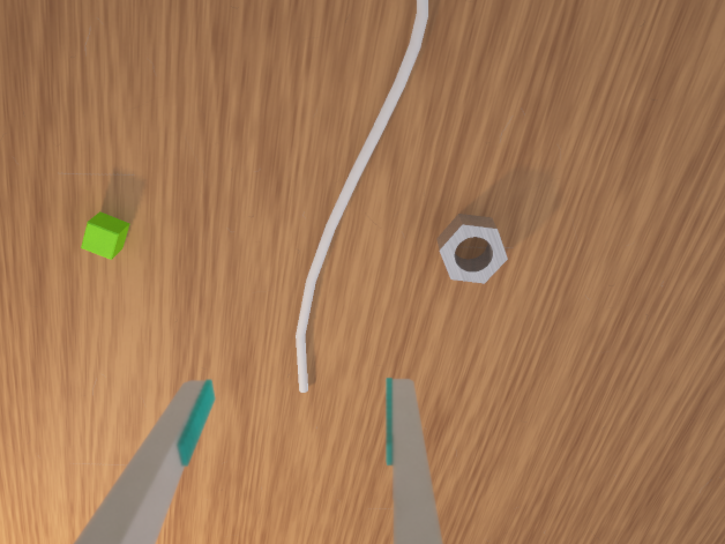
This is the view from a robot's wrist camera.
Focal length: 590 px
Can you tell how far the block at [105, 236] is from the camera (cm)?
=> It's about 37.5 cm away.
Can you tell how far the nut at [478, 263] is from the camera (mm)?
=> The nut at [478, 263] sits about 386 mm away.
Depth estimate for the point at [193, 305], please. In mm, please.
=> About 418 mm from the camera.
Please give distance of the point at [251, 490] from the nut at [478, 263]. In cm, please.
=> Around 27.7 cm.
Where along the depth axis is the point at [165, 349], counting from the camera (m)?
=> It's roughly 0.435 m from the lens.
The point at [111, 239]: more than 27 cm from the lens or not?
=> Yes
